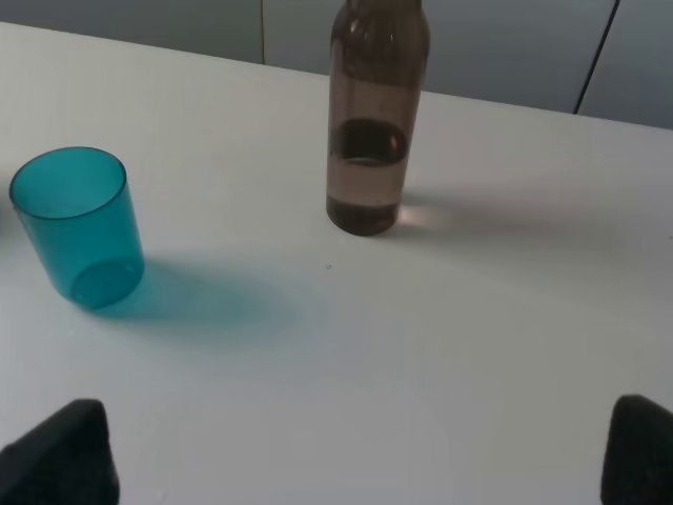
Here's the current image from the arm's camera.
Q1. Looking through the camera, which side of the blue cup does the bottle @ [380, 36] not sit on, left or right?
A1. left

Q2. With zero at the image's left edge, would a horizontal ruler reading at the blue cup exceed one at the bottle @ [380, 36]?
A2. no

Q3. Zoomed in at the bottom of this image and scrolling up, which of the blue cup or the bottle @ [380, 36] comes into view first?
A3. the blue cup

